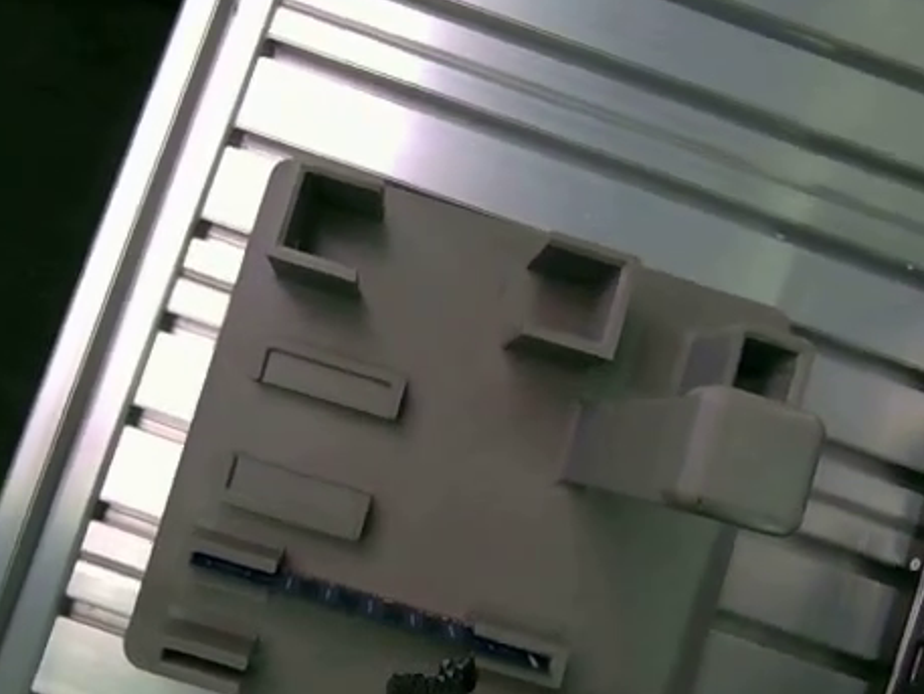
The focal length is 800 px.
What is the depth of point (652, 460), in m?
0.203
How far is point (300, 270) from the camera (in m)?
0.287
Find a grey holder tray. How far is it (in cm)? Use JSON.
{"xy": [484, 434], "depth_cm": 31.4}
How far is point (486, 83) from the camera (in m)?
0.328
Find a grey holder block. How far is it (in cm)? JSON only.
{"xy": [726, 454], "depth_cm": 17.6}
